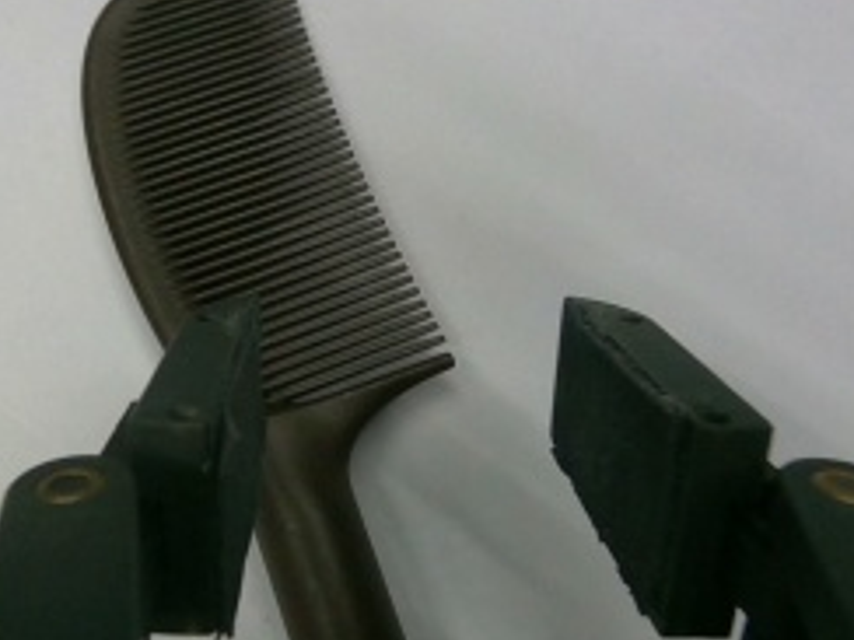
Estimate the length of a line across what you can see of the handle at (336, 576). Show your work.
Actual span: about 1.8 cm
Opposite edges: (274, 590), (377, 567)
Span in the image = sqrt((377 - 274)^2 + (590 - 567)^2) = 106 px
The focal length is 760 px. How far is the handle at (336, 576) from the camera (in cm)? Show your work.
Distance from the camera = focal length * actual span / span in the image = 760 * 1.8 / 106 = 12.9 cm
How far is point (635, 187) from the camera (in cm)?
15.2
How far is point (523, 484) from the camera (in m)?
0.142
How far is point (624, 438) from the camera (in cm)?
8.3
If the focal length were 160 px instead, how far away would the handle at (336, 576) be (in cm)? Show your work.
Distance from the camera = focal length * actual span / span in the image = 160 * 1.8 / 106 = 2.7 cm
